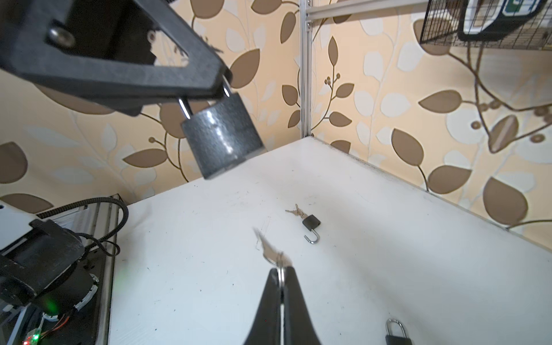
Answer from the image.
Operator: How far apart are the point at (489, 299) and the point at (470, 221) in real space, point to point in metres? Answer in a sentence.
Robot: Going straight from the point at (489, 299) to the point at (470, 221) covers 0.177 m.
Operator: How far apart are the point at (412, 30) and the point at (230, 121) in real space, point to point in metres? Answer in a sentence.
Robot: Going straight from the point at (412, 30) to the point at (230, 121) covers 0.582 m.
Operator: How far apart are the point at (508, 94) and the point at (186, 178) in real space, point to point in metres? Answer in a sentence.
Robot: Going straight from the point at (508, 94) to the point at (186, 178) covers 0.866 m.
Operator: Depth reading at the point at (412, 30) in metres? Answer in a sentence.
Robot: The point at (412, 30) lies at roughly 0.465 m from the camera.
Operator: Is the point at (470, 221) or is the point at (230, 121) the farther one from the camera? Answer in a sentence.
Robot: Between the point at (230, 121) and the point at (470, 221), the one that lies farther from the camera is the point at (470, 221).
